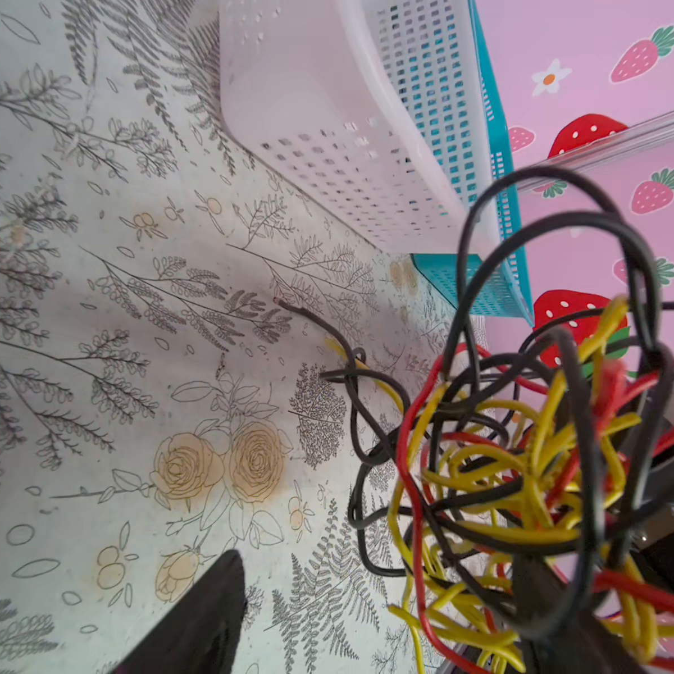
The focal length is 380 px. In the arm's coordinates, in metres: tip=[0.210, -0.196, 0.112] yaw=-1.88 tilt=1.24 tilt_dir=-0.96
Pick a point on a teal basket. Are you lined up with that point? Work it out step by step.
Teal basket: pixel (436, 265)
Going straight down, the gripper lands at: (132, 558)
Offset right in the image: about 0.256 m
Offset up in the image: about 0.262 m
Image right, in the arm's axes = (cos(yaw), sin(yaw)) = (cos(-1.88), sin(-1.88)) = (-0.304, -0.953)
Image up, in the arm's axes = (-sin(yaw), cos(yaw)) = (0.953, -0.304)
Move = offset right * image right + offset up * image up = 0.256 * (-0.304, -0.953) + 0.262 * (0.953, -0.304) = (0.172, -0.324) m
Goal = tip + move = (0.210, -0.196) + (0.172, -0.324) = (0.382, -0.520) m
Distance to move = sqrt(0.172^2 + (-0.324)^2) = 0.367 m
Lined up (within 0.02 m)? 0.367 >= 0.02, so no
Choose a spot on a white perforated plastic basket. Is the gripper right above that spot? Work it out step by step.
White perforated plastic basket: pixel (349, 80)
Going straight down, the gripper lands at: (132, 558)
Offset right in the image: about -0.012 m (as if seen from straight overhead; perspective puts the point's pixel right of the landing spot)
Offset up in the image: about 0.160 m
Image right, in the arm's axes = (cos(yaw), sin(yaw)) = (cos(-1.88), sin(-1.88)) = (-0.304, -0.953)
Image up, in the arm's axes = (-sin(yaw), cos(yaw)) = (0.953, -0.304)
Move = offset right * image right + offset up * image up = -0.012 * (-0.304, -0.953) + 0.160 * (0.953, -0.304) = (0.156, -0.037) m
Goal = tip + move = (0.210, -0.196) + (0.156, -0.037) = (0.366, -0.233) m
Distance to move = sqrt(0.156^2 + (-0.037)^2) = 0.160 m
Lined up (within 0.02 m)? 0.160 >= 0.02, so no
